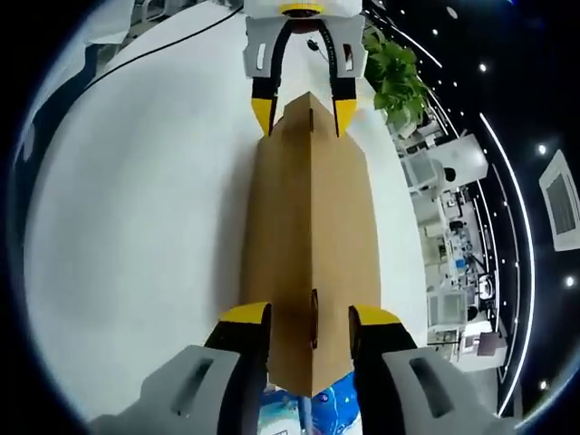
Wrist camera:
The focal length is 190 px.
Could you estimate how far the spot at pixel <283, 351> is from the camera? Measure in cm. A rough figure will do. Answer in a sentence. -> The spot at pixel <283, 351> is at a depth of 11 centimetres.
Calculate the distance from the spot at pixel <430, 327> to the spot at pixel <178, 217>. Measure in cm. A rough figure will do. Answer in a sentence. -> Going straight from the spot at pixel <430, 327> to the spot at pixel <178, 217> covers 240 centimetres.
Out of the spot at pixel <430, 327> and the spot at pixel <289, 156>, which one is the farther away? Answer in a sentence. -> Between the spot at pixel <430, 327> and the spot at pixel <289, 156>, the object deeper in the scene is the spot at pixel <430, 327>.
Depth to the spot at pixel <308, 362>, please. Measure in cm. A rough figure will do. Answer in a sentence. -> The scene depth at the spot at pixel <308, 362> is 9 centimetres.
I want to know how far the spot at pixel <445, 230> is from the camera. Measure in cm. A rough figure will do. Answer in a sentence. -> In this image, the depth of the spot at pixel <445, 230> is roughly 229 centimetres.
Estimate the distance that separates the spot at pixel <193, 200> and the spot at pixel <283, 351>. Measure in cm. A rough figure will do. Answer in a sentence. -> From the spot at pixel <193, 200> to the spot at pixel <283, 351> it is 17 centimetres.
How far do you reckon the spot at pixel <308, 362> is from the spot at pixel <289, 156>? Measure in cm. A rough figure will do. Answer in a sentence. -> The distance separating the spot at pixel <308, 362> and the spot at pixel <289, 156> is roughly 17 centimetres.
